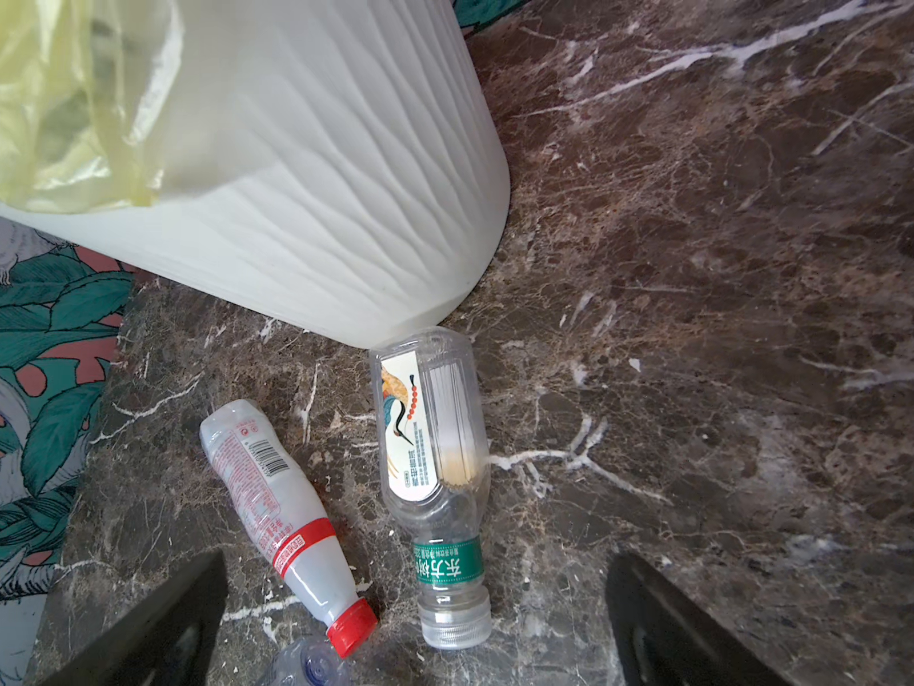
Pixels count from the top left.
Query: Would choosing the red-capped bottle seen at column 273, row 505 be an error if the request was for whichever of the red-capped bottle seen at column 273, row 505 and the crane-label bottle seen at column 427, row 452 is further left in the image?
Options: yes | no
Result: no
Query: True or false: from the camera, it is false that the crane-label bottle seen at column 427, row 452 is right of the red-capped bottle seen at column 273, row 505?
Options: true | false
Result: false
